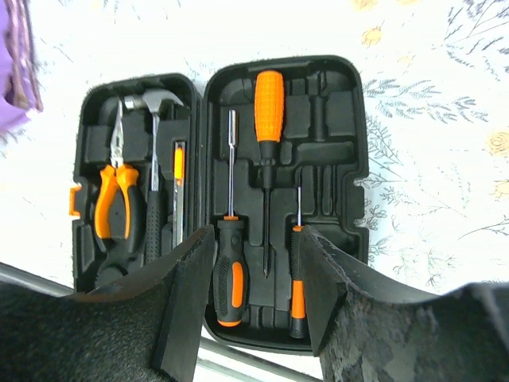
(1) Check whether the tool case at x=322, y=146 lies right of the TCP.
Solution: yes
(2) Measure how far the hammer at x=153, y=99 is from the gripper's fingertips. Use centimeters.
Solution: 23 centimeters
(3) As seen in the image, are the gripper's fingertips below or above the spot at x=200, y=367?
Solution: above
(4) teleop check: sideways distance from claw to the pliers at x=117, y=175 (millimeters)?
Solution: 147 millimeters left
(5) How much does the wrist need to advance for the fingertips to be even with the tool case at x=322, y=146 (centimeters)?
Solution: 13 centimeters
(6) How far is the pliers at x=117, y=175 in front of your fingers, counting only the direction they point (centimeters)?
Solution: 14 centimeters
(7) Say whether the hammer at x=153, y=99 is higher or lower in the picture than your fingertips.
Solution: higher
